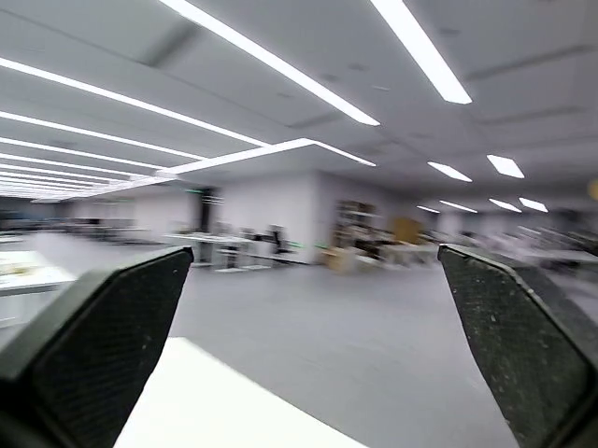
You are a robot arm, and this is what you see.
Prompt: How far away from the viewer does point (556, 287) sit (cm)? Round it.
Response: 6

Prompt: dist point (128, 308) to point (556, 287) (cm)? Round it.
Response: 10

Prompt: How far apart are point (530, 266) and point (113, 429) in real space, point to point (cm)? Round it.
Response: 10

